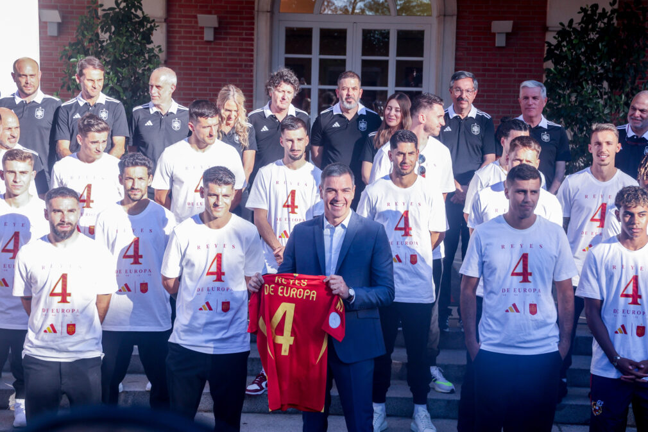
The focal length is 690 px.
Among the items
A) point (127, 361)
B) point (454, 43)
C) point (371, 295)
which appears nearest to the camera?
point (371, 295)

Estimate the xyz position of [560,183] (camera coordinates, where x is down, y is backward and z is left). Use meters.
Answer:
(-0.28, -6.07, -2.09)

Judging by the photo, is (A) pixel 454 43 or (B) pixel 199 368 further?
(A) pixel 454 43

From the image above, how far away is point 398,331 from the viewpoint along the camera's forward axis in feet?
21.3

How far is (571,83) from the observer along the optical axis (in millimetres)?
7895

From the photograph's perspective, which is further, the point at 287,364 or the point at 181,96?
the point at 181,96

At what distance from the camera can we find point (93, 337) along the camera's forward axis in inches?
170

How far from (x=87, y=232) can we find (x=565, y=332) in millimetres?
3485

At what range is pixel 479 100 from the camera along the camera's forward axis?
1026cm

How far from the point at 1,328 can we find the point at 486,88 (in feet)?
24.9

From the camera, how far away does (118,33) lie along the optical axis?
8773 millimetres

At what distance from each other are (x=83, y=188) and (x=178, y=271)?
4.93ft

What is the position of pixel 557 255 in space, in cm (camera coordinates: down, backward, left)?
(23, -412, -140)

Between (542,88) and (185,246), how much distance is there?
3635 mm

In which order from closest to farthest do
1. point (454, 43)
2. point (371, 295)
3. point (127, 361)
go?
point (371, 295) < point (127, 361) < point (454, 43)

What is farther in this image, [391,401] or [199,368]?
[391,401]

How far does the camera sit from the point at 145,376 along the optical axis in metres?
5.91

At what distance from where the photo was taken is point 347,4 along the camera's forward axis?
1064 centimetres

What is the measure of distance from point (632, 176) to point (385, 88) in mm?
5322

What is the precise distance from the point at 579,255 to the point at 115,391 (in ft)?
11.5

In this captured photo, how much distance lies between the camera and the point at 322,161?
254 inches

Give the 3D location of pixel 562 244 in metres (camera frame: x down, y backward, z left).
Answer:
(0.17, -4.12, -1.44)

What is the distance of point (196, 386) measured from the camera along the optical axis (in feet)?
13.6
